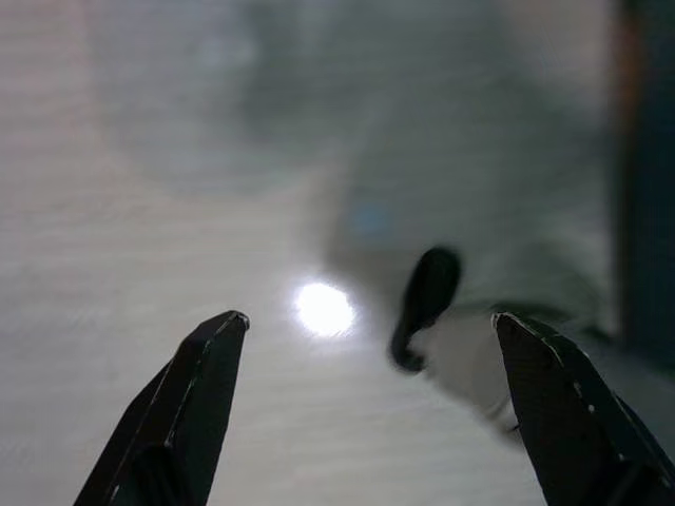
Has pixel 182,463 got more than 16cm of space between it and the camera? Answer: no
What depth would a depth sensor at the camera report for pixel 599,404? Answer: about 7.4cm
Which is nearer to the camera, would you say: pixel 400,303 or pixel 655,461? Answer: pixel 655,461
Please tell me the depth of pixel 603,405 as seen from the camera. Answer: about 7.4cm
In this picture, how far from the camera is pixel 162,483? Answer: about 6.9cm
